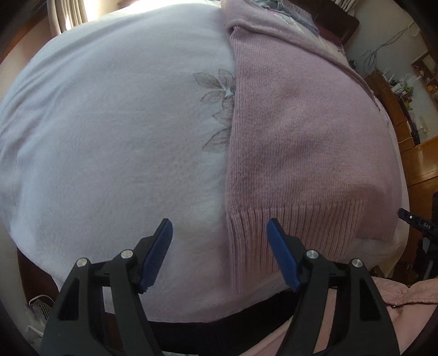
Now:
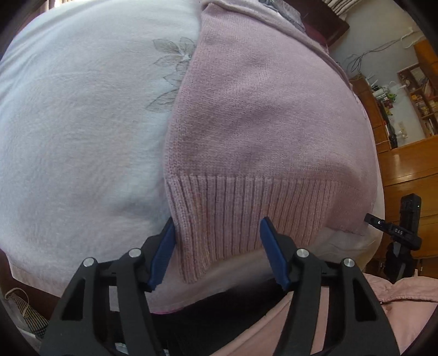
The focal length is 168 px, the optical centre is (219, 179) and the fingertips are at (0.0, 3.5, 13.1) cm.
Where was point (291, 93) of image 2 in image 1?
[324, 122]
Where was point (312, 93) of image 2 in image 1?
[342, 118]
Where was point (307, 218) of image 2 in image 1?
[339, 233]
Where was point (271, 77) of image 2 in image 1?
[306, 107]
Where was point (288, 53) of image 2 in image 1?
[316, 76]
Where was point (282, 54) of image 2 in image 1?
[311, 78]
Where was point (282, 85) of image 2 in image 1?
[316, 115]
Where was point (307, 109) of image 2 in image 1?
[339, 136]
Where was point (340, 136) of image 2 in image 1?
[367, 156]
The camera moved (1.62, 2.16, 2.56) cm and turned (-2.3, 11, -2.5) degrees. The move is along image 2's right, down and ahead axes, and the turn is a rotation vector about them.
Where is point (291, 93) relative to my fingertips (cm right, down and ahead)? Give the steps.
Match in image 1: (324, 122)
Lens distortion: too large to triangulate
Estimated depth ≈ 13.9 cm
Right of the camera ≈ 7.1 cm
Down from the camera ≈ -8.6 cm
Offset = (right, down, depth) - fingertips = (7.1, -8.6, 13.9) - (0.0, 3.5, 13.1) = (7.1, -12.1, 0.8) cm
Between the fingers? no
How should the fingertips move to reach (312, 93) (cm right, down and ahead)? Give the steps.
Match in image 1: (342, 118)
Lens distortion: too large to triangulate
Estimated depth ≈ 15.2 cm
Right of the camera ≈ 10.6 cm
Down from the camera ≈ -9.8 cm
Offset = (right, down, depth) - fingertips = (10.6, -9.8, 15.2) - (0.0, 3.5, 13.1) = (10.6, -13.3, 2.1) cm
Between the fingers? no
